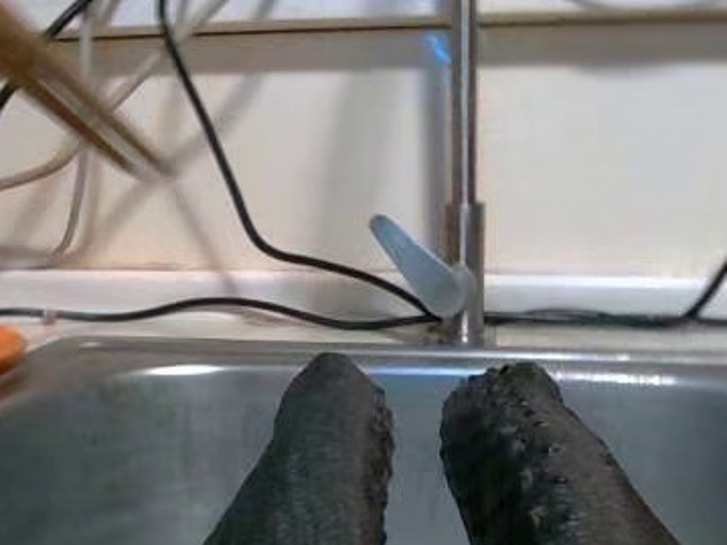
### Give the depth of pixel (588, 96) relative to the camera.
517 millimeters.

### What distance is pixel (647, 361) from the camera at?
454 millimeters.

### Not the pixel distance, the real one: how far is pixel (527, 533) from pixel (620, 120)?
485 millimeters.

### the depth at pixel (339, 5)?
512 millimeters.

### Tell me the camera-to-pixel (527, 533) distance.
70 millimeters.

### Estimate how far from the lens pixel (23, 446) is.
416 millimeters.

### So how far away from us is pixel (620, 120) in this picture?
517 millimeters.

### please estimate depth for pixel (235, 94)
559 millimeters.

